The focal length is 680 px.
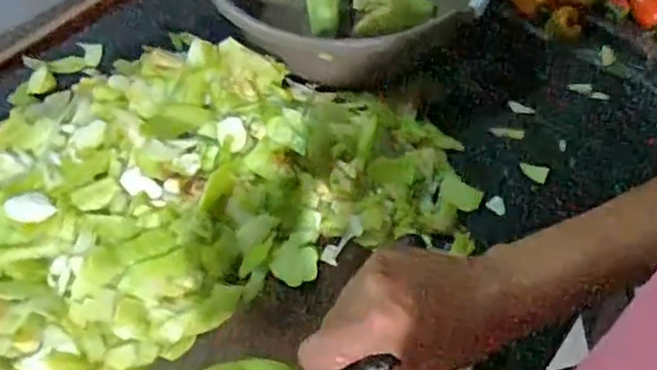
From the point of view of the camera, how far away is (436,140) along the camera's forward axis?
32.63 inches

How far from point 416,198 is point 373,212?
5.9 cm

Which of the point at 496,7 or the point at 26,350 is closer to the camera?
the point at 26,350

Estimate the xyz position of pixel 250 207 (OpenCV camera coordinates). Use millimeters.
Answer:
(-82, 23, 722)

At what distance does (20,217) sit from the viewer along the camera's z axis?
2.206 ft

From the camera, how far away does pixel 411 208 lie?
767mm

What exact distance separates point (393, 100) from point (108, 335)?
0.419 m

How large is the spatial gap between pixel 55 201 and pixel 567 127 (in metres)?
0.617

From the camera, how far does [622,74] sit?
0.935 m

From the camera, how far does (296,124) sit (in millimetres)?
745

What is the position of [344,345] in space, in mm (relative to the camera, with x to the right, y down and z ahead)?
(9, 86, 372)

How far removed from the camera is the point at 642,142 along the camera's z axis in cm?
87.4

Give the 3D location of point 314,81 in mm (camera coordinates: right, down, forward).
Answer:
(-18, -131, 849)

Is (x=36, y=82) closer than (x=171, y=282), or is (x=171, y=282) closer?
(x=171, y=282)

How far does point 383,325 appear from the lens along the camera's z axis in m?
0.367

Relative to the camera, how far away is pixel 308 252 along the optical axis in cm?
70.9

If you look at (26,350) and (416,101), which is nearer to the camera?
(26,350)

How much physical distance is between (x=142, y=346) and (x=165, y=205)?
14.0 centimetres

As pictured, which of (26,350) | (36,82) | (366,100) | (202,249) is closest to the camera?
(26,350)

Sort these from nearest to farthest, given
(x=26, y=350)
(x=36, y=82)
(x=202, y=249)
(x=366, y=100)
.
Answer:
(x=26, y=350) → (x=202, y=249) → (x=366, y=100) → (x=36, y=82)

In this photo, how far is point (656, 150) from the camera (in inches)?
34.04

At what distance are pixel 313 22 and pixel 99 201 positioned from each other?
1.434ft

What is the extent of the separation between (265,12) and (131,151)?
0.400m
